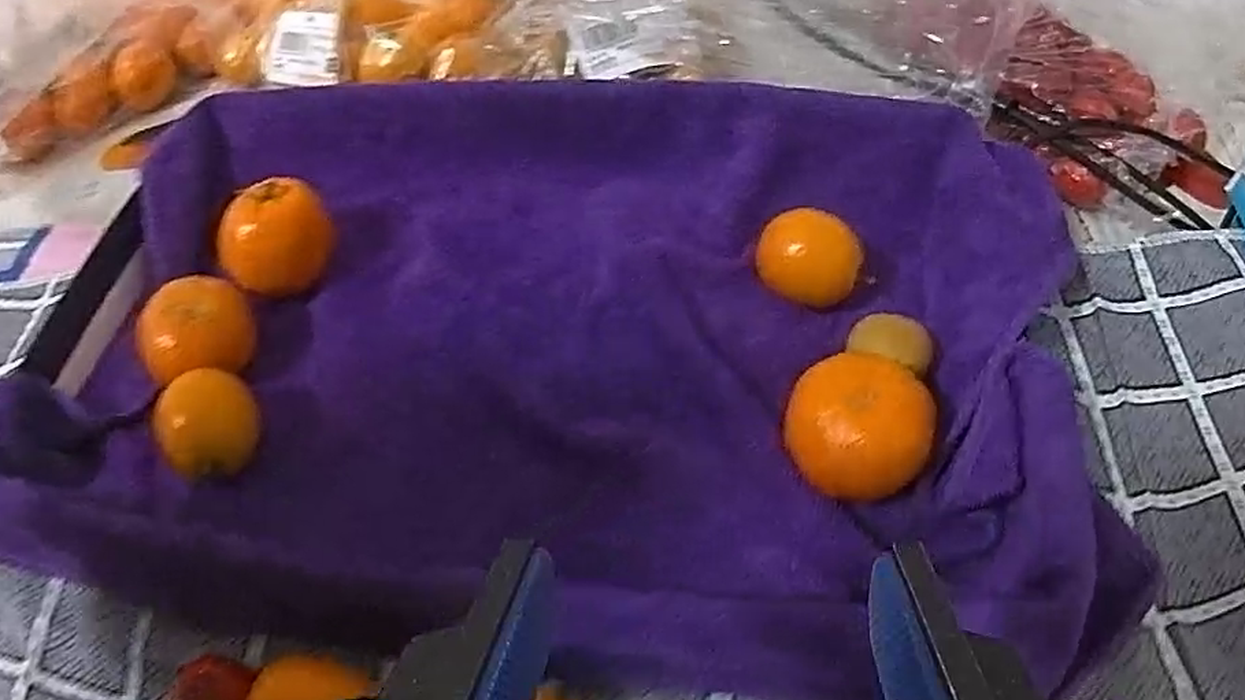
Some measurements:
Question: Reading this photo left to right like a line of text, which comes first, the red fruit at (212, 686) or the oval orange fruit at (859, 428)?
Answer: the red fruit

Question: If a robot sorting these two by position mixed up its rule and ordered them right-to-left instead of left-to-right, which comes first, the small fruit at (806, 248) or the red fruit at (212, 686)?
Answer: the small fruit

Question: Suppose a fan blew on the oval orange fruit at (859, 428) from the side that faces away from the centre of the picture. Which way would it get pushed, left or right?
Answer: left

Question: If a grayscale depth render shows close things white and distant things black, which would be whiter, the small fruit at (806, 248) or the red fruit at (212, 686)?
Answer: the red fruit

